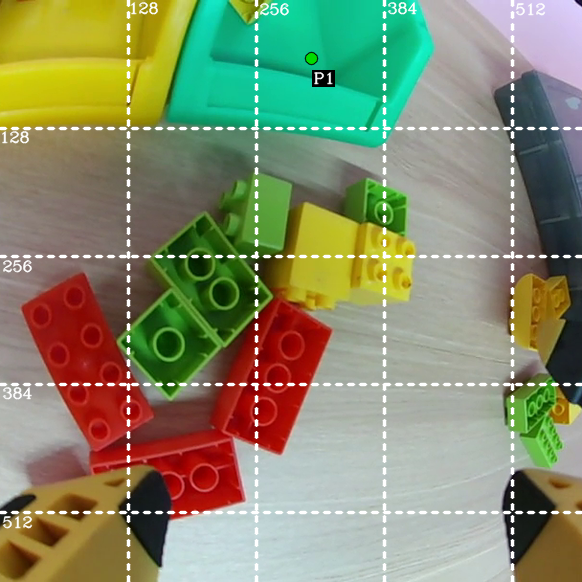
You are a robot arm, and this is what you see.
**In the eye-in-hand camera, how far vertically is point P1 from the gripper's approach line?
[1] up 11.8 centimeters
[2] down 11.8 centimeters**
[1] up 11.8 centimeters

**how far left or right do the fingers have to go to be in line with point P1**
Left 1.6 centimeters

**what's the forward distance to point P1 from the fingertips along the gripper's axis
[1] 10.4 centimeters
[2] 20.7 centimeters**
[2] 20.7 centimeters

